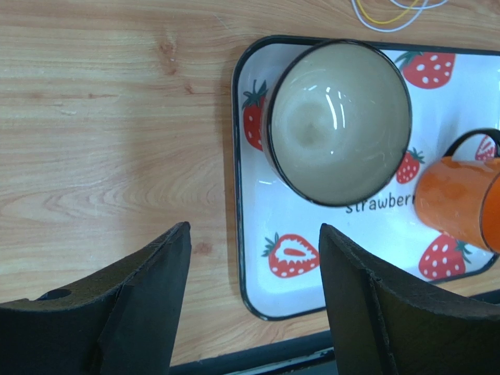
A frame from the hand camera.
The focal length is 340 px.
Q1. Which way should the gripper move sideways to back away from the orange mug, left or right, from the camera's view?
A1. left

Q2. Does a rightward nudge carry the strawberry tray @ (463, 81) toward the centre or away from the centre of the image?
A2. away from the centre

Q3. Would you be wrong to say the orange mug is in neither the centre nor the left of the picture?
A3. no

